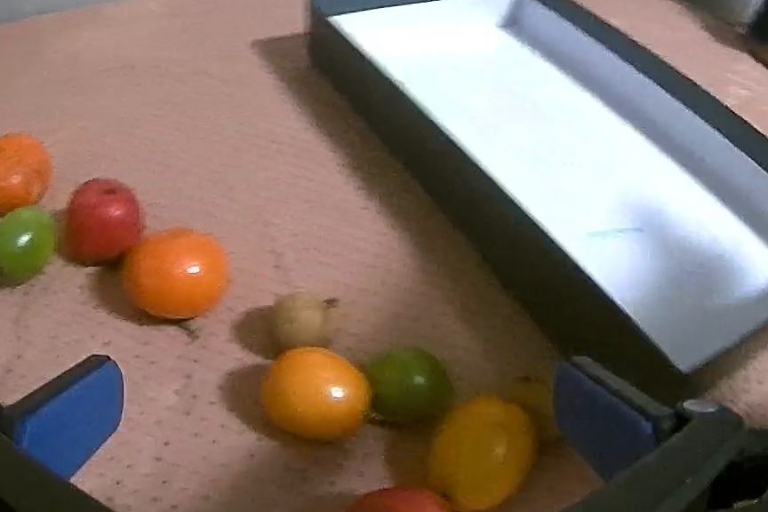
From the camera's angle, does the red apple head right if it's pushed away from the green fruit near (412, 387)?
no
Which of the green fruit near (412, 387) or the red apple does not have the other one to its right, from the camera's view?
the green fruit
